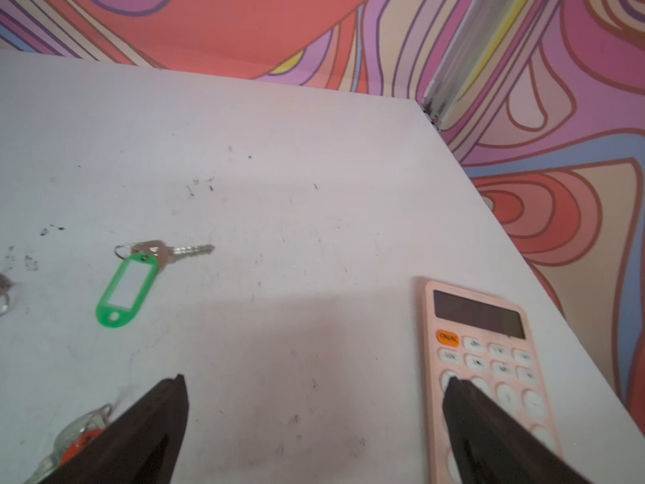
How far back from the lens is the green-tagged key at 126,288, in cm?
17.5 centimeters

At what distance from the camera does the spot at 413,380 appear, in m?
0.185 meters

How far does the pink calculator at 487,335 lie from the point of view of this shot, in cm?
20.2 centimeters

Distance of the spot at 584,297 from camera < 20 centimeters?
no

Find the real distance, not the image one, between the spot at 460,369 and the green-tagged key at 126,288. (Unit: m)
0.227 meters

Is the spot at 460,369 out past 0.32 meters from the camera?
no

